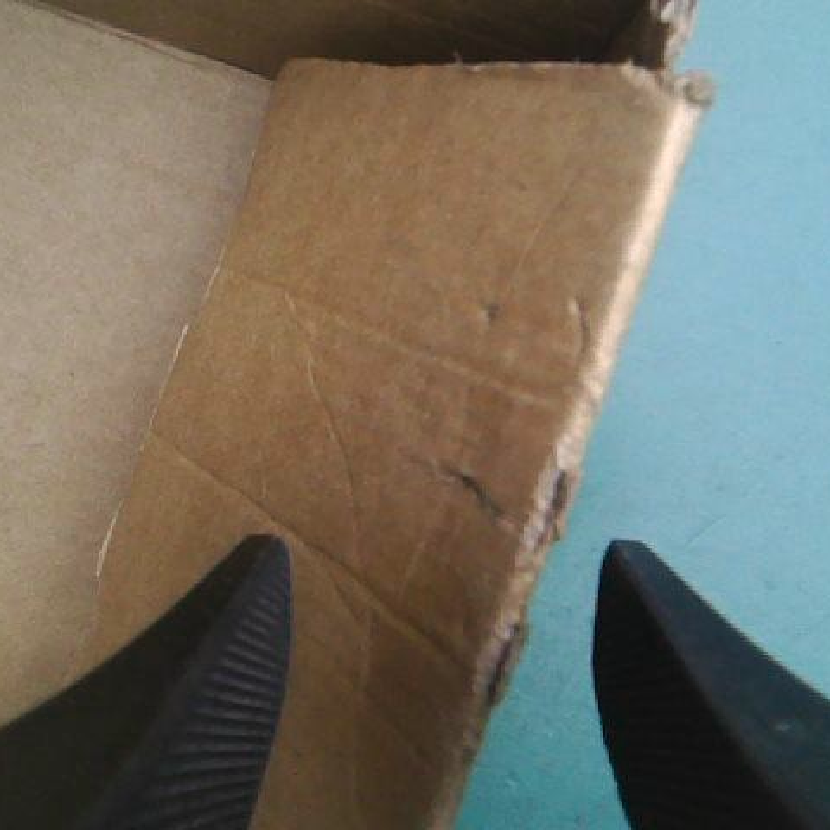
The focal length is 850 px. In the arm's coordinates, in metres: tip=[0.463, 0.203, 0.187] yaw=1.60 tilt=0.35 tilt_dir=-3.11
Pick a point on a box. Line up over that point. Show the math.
Box: at (153, 363)
Spot straight below the gripper: (443, 599)
Gap right in the picture ≈ -0.072 m
Gap up in the picture ≈ 0.032 m
Picture right, in the arm's axes = (cos(yaw), sin(yaw)) = (cos(1.60), sin(1.60)) = (-0.029, 1.000)
Picture up, in the arm's axes = (-sin(yaw), cos(yaw)) = (-1.000, -0.029)
Move = gap right × picture right + gap up × picture up = -0.072 × (-0.029, 1.000) + 0.032 × (-1.000, -0.029) = (-0.030, -0.073) m
Target = tip + move = (0.463, 0.203) + (-0.030, -0.073) = (0.433, 0.130) m
Length of the move = √((-0.030)² + (-0.073)²) = 0.079 m
Lined up already (within 0.02 m)? 0.079 ≥ 0.02, so no
